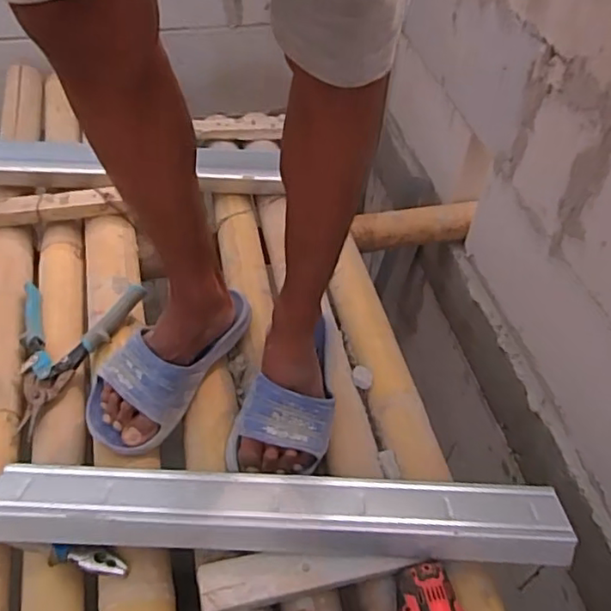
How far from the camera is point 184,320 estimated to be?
70.9 cm

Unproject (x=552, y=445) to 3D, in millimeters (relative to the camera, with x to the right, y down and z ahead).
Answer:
(360, 205, 881)

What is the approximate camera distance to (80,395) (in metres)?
0.76

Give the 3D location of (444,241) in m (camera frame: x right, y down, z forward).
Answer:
(0.252, -0.116, 1.107)

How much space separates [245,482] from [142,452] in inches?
5.59

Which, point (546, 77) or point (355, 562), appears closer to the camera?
point (355, 562)

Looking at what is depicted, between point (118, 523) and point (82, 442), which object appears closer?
point (118, 523)

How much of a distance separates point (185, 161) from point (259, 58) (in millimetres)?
840

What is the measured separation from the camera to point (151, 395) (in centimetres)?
70.3

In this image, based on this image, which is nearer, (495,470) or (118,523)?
(118,523)

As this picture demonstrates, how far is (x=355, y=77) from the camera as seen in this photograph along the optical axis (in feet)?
1.53

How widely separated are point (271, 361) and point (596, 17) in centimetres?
54.9

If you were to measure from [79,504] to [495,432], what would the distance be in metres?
0.71

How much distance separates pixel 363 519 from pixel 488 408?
511mm

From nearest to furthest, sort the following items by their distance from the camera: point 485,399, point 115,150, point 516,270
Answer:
point 115,150
point 516,270
point 485,399

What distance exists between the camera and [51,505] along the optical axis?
0.61 meters

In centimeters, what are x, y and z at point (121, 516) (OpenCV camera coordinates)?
(-19.1, 22.0, 61.6)

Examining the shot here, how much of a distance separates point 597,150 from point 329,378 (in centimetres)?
42.3

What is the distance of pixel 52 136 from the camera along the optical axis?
114.0 centimetres

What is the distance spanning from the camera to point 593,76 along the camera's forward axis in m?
0.73

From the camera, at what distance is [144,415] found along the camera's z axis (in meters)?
0.70

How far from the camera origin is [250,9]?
1235mm

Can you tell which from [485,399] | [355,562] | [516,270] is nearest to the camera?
[355,562]
